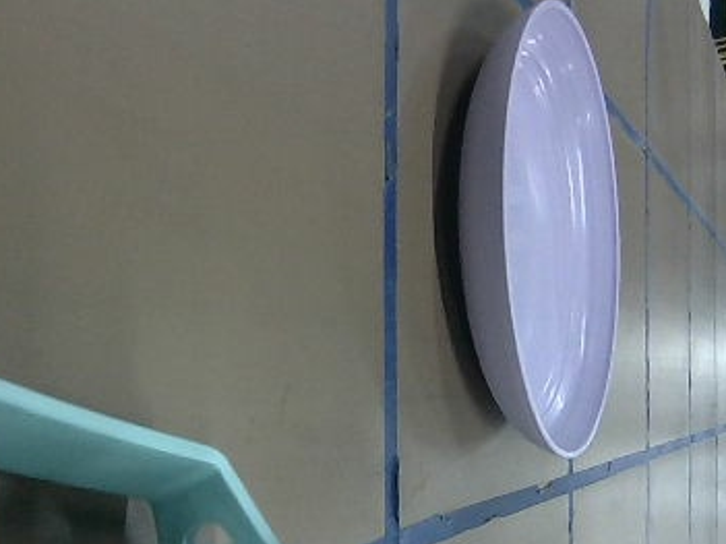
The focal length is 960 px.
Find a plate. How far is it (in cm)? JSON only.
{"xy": [540, 232], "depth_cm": 45.8}
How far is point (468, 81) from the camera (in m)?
0.390
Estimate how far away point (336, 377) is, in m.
0.288
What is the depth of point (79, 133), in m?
0.190
